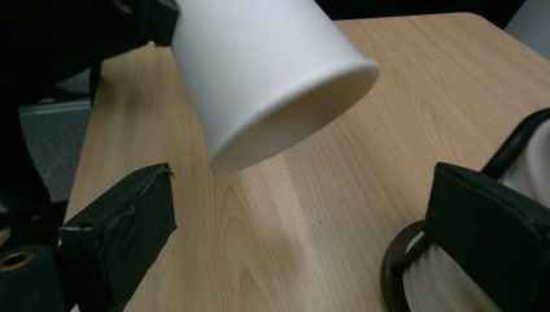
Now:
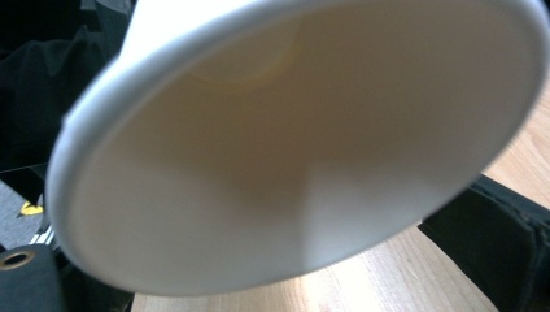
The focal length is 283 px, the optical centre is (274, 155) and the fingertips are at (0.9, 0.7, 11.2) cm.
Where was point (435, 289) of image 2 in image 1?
[337, 246]
